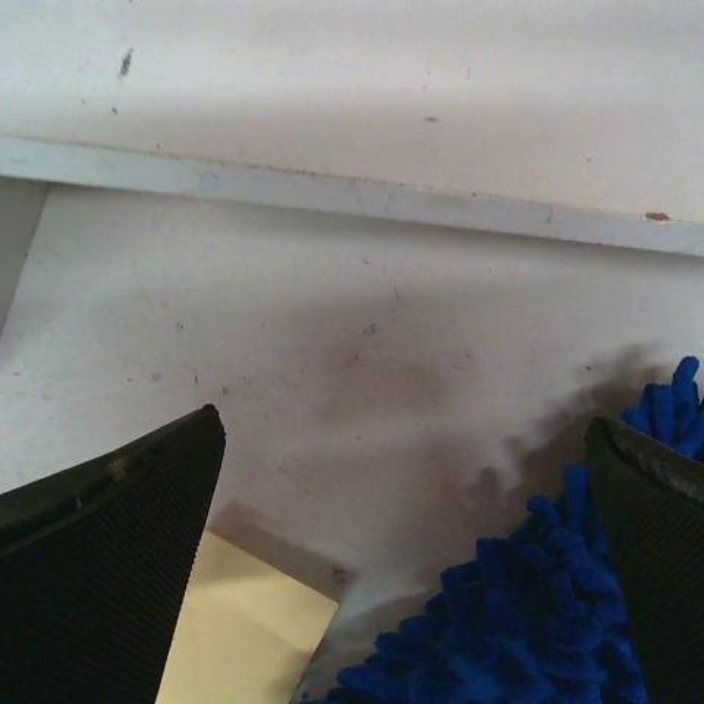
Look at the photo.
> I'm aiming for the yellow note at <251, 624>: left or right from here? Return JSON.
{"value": "left"}
